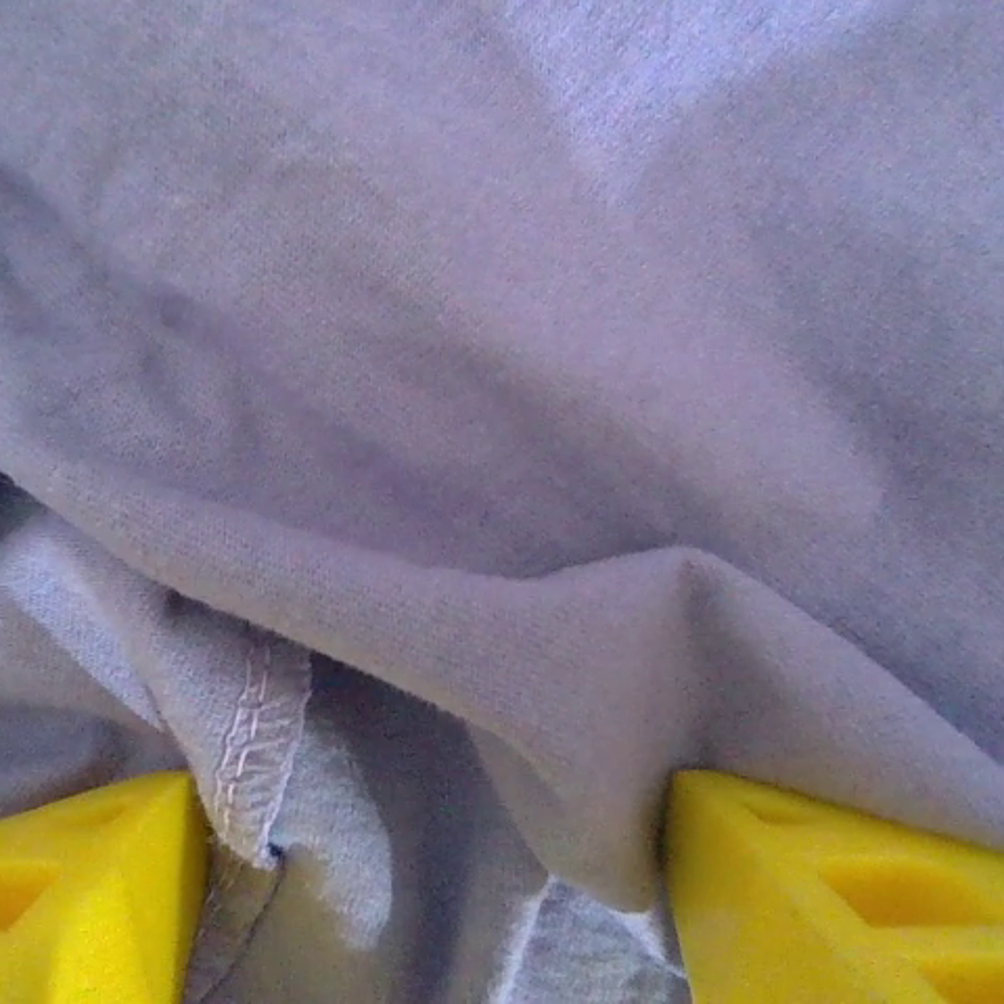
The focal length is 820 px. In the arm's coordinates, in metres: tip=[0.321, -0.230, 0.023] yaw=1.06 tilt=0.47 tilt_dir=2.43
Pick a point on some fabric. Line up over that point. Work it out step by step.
Fabric: pixel (423, 423)
Going straight down, the gripper lands at: (434, 815)
Offset right in the image ≈ -0.001 m
Offset up in the image ≈ 0.044 m
Image right, in the arm's axes = (cos(yaw), sin(yaw)) = (cos(1.06), sin(1.06)) = (0.489, 0.872)
Image up, in the arm's axes = (-sin(yaw), cos(yaw)) = (-0.872, 0.489)
Move = offset right · image right + offset up · image up = -0.001 · (0.489, 0.872) + 0.044 · (-0.872, 0.489) = (-0.039, 0.021) m
Target = tip + move = (0.321, -0.230) + (-0.039, 0.021) = (0.282, -0.209) m
Length of the move = √((-0.039)² + 0.021²) = 0.044 m
Already lined up (within 0.02 m)? 0.044 ≥ 0.02, so no
